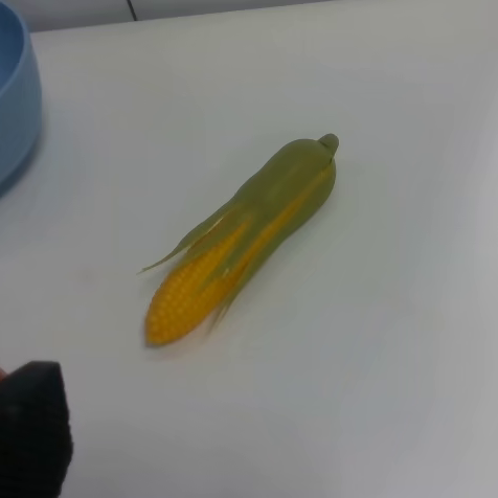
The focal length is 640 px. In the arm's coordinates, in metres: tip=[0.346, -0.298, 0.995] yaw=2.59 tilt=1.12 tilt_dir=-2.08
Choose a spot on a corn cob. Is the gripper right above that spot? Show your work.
Corn cob: pixel (235, 241)
Where the gripper would land: below the image
Gap right in the image ≈ -0.067 m
Gap up in the image ≈ 0.219 m
Image right, in the arm's axes = (cos(yaw), sin(yaw)) = (cos(2.59), sin(2.59)) = (-0.852, 0.524)
Image up, in the arm's axes = (-sin(yaw), cos(yaw)) = (-0.524, -0.852)
Move = gap right × image right + gap up × image up = -0.067 × (-0.852, 0.524) + 0.219 × (-0.524, -0.852) = (-0.058, -0.222) m
Goal = tip + move = (0.346, -0.298) + (-0.058, -0.222) = (0.288, -0.520) m
Distance to move = √((-0.058)² + (-0.222)²) = 0.229 m
Lined up (within 0.02 m)? 0.229 ≥ 0.02, so no
